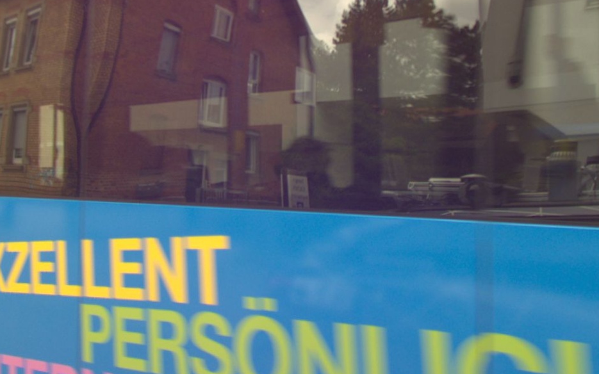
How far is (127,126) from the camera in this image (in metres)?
3.42

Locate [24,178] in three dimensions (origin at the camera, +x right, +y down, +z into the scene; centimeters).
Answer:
(-140, -4, 309)

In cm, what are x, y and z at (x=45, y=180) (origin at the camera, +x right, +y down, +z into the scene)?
(-112, -3, 271)

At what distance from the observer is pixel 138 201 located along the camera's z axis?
11.2 ft

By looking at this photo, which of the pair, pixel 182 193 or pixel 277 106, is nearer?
pixel 277 106

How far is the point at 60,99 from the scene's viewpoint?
8.70ft

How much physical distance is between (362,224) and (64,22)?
2.15m

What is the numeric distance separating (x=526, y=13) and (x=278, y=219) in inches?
68.9

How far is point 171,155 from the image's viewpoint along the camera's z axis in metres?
2.23

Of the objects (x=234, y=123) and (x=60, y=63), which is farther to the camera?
(x=60, y=63)

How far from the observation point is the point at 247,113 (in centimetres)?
205

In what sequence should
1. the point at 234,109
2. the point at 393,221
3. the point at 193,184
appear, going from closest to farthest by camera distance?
1. the point at 234,109
2. the point at 393,221
3. the point at 193,184

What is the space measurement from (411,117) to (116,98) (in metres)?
1.97

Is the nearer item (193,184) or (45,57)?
(45,57)

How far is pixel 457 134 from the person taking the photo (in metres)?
2.40

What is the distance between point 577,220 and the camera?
386 cm

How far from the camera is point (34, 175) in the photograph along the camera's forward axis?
9.92 feet

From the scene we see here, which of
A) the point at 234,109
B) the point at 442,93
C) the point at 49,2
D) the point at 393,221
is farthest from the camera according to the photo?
the point at 393,221

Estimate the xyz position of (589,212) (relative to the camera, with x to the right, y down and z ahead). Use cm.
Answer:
(159, 13, 384)

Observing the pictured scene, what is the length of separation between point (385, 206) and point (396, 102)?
7.36ft

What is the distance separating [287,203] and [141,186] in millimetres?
1001

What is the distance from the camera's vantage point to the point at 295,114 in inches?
78.9

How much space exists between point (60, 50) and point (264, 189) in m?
1.72
